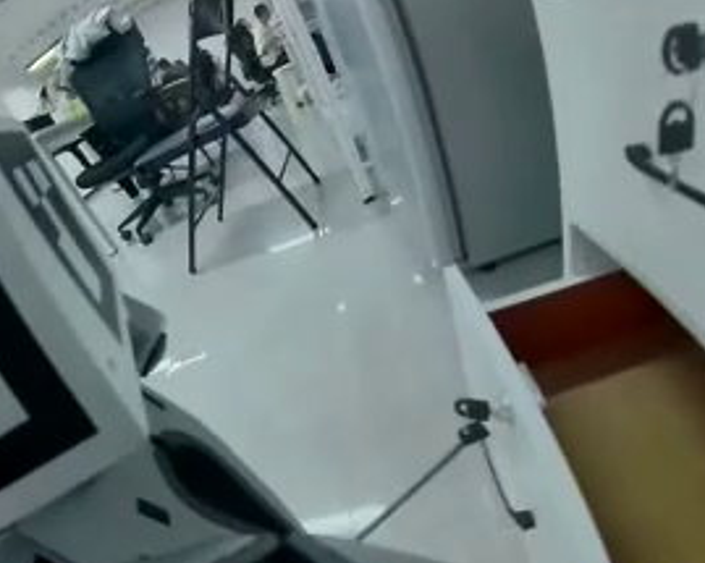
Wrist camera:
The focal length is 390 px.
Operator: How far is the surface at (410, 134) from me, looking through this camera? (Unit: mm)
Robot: 602 millimeters
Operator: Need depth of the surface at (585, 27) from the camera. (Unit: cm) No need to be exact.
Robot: 22 centimeters
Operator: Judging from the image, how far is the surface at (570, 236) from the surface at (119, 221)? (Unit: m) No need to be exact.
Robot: 2.49 meters
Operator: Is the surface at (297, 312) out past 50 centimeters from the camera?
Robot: yep
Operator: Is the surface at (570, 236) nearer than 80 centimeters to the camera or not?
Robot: yep
